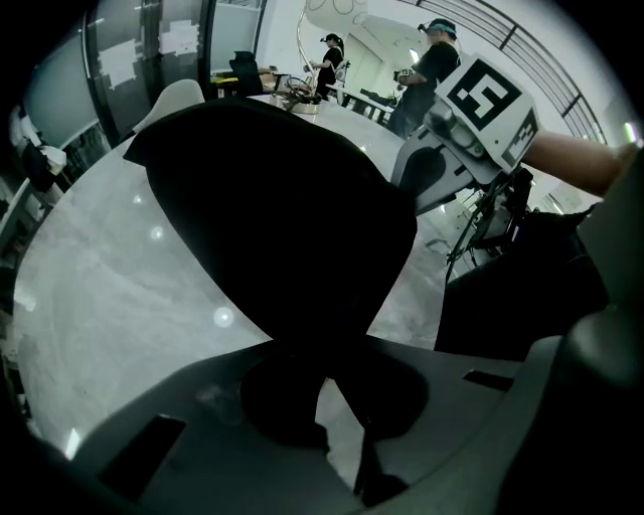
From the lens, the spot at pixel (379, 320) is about 13 centimetres away.
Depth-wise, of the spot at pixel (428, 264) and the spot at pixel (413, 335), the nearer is the spot at pixel (413, 335).
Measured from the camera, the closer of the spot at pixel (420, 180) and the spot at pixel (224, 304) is the spot at pixel (224, 304).
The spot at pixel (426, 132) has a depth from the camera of 12 centimetres.
